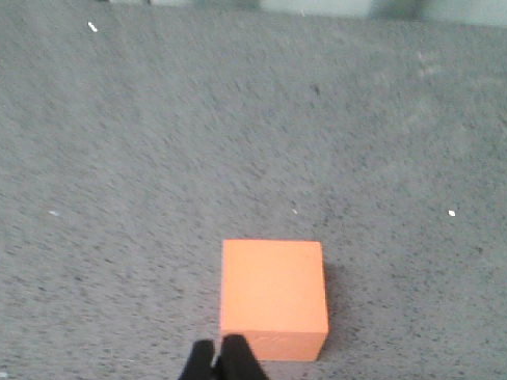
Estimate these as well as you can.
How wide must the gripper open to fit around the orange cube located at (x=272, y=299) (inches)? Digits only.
2.5
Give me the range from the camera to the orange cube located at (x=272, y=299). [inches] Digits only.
11.8
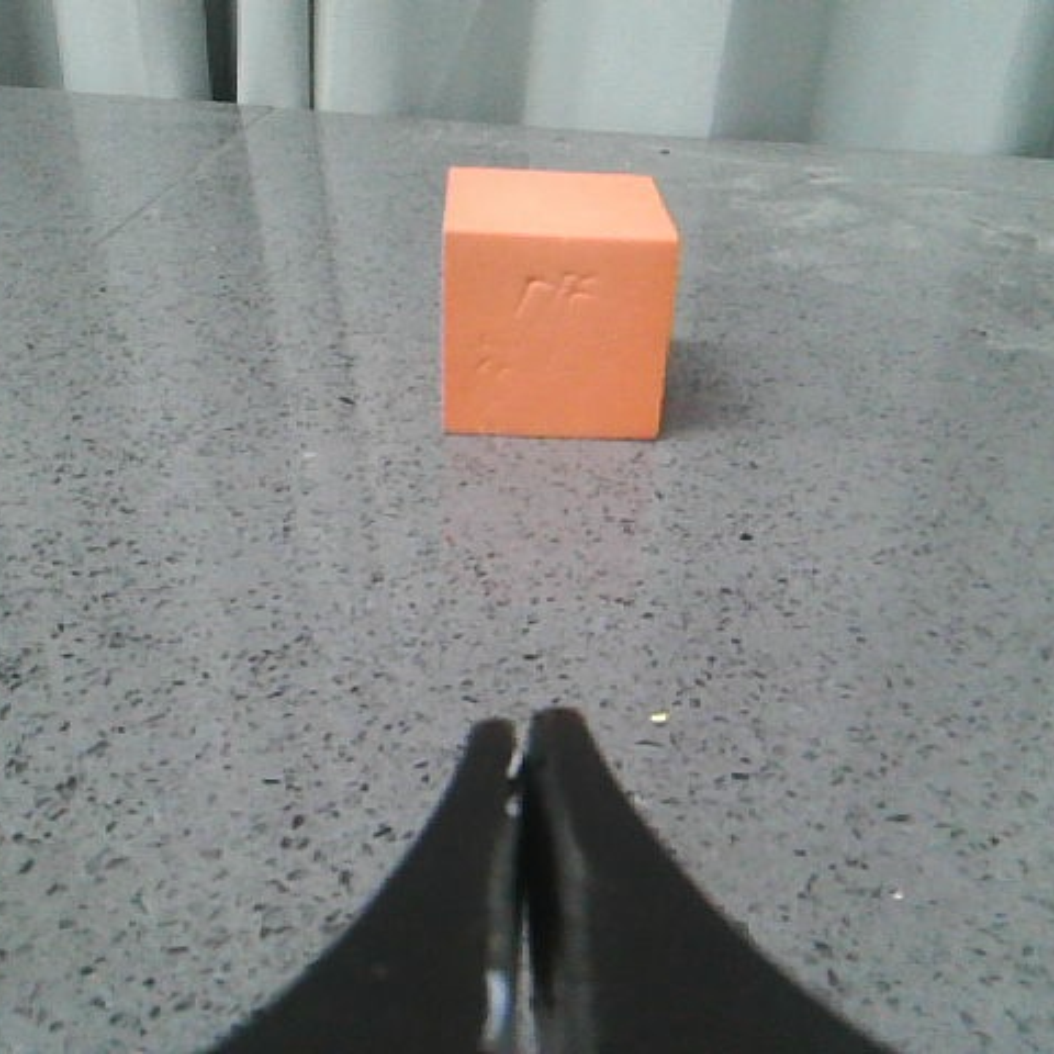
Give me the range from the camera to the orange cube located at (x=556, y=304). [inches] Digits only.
11.2
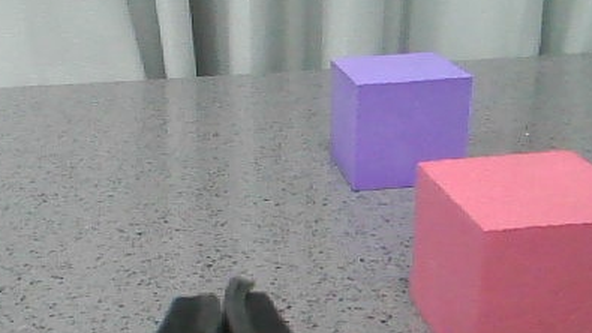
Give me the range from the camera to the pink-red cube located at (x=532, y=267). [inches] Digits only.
8.9
